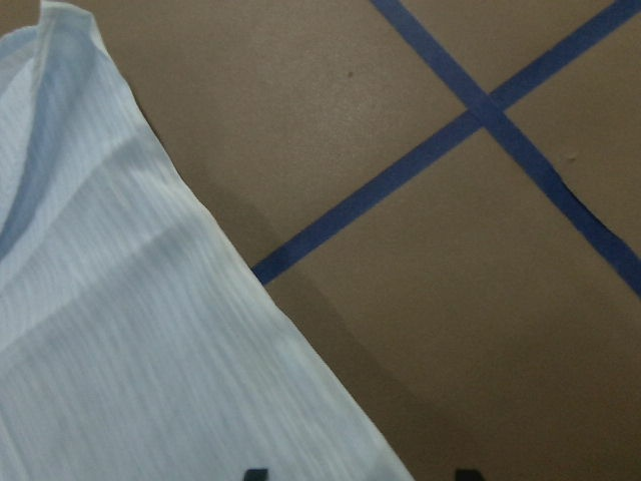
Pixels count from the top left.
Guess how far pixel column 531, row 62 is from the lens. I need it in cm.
~19.5 centimetres

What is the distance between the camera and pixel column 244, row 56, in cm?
~22.5 centimetres

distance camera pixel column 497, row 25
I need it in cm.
~20.2 centimetres

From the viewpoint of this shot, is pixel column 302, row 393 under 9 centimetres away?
No

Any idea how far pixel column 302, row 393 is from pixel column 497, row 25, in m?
~0.175 metres

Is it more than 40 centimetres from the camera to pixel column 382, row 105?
No

